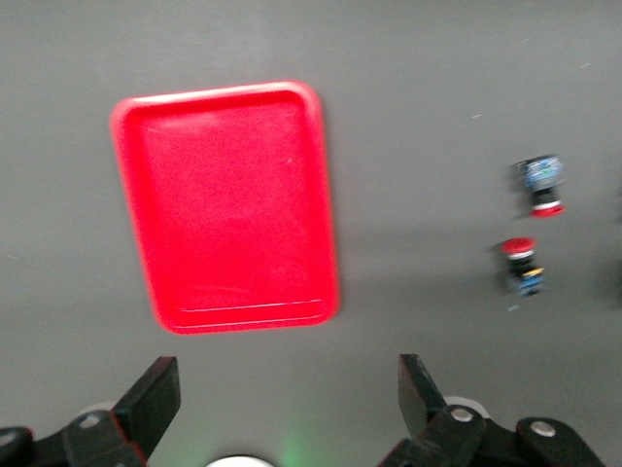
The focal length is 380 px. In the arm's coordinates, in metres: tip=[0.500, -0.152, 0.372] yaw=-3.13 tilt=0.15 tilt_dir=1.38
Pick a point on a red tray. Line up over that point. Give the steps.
Red tray: pixel (229, 205)
Spot straight below the gripper: (314, 218)
Offset right in the image ≈ -0.119 m
Offset up in the image ≈ 0.019 m
Image right, in the arm's axes = (cos(yaw), sin(yaw)) = (cos(-3.13), sin(-3.13)) = (-1.000, -0.012)
Image up, in the arm's axes = (-sin(yaw), cos(yaw)) = (0.012, -1.000)
Move = offset right × image right + offset up × image up = -0.119 × (-1.000, -0.012) + 0.019 × (0.012, -1.000) = (0.119, -0.018) m
New position = tip + move = (0.500, -0.152) + (0.119, -0.018) = (0.619, -0.170) m
Distance to move = √(0.119² + (-0.018)²) = 0.120 m
Lined up before the move (within 0.02 m)? 0.120 ≥ 0.02, so no
